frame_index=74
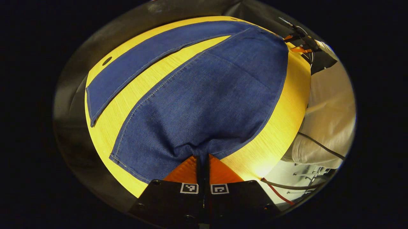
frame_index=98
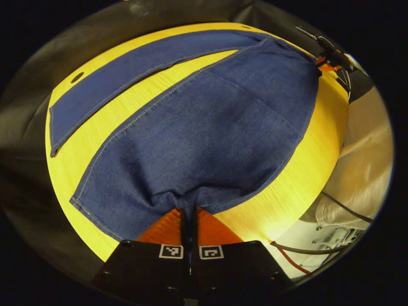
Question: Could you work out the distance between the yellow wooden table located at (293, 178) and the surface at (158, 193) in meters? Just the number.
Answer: 0.162

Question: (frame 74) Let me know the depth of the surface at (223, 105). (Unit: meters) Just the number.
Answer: 0.149

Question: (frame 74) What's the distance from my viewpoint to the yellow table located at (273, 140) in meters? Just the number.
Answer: 0.143

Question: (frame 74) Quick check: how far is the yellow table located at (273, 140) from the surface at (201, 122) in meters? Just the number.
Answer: 0.130

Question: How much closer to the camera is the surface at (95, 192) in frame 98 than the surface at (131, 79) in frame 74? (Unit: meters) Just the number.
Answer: 0.039

